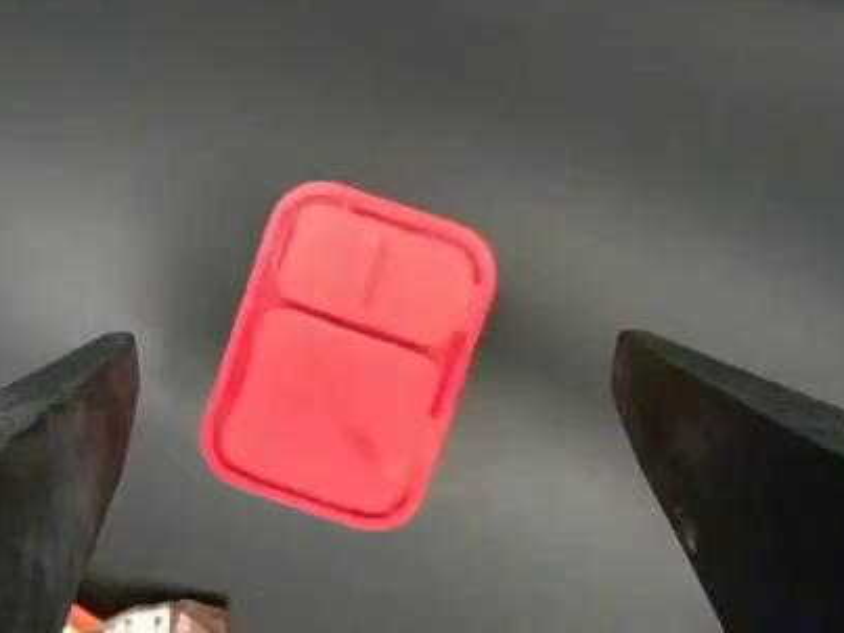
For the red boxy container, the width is 2 in.
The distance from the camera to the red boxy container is 6 in.
